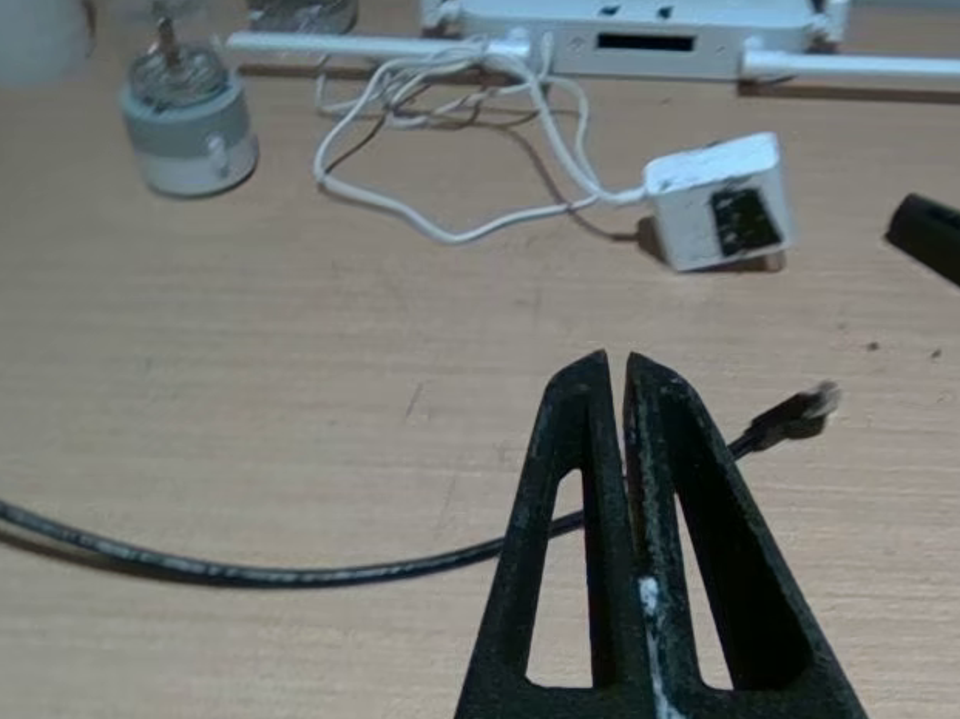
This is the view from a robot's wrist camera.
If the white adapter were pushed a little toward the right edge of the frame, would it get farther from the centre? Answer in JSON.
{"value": "yes"}
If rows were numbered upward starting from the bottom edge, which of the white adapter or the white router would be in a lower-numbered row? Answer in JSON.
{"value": "the white adapter"}
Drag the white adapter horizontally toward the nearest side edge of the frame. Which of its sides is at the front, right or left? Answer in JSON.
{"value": "right"}
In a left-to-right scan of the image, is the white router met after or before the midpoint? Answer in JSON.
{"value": "after"}
